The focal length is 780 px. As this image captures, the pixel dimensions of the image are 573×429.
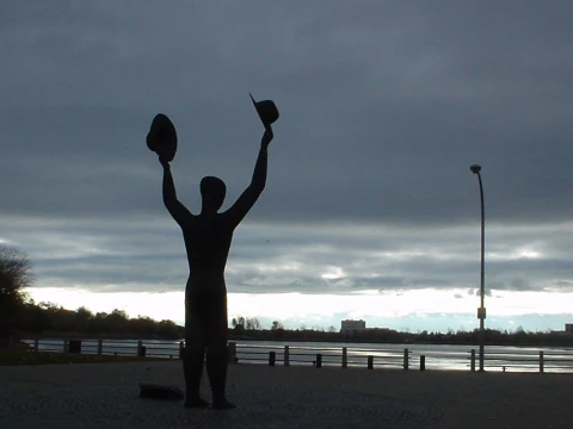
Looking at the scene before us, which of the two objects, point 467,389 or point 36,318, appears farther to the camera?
point 36,318

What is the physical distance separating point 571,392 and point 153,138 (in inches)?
388

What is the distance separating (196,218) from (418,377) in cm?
937

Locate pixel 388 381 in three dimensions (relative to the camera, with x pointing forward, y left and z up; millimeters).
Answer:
(17439, -2309, -3795)

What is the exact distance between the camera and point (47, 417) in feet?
34.0

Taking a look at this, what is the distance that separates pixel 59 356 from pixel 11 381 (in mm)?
10016

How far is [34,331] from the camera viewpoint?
262 feet

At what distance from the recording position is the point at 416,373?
2080 cm

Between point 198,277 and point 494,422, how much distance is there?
488 cm

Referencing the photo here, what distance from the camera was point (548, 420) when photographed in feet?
37.9

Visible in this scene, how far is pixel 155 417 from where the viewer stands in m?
10.8

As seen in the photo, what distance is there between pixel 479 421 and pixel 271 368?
36.6 ft

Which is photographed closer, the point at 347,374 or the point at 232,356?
the point at 347,374

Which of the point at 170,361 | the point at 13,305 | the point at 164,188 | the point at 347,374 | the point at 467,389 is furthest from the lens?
the point at 13,305

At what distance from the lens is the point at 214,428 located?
32.4ft

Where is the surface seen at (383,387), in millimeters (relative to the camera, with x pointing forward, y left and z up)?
(16056, -2027, -3619)

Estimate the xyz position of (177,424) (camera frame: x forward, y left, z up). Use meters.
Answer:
(10.11, 1.43, -2.76)

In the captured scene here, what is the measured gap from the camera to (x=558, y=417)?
38.8 ft

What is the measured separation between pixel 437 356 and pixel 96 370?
32.9m

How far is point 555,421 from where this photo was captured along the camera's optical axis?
37.5 ft

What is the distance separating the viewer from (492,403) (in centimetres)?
1343

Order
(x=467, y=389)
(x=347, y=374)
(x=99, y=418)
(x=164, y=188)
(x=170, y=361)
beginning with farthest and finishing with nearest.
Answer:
(x=170, y=361) > (x=347, y=374) > (x=467, y=389) > (x=164, y=188) > (x=99, y=418)

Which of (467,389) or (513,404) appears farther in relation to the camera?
(467,389)
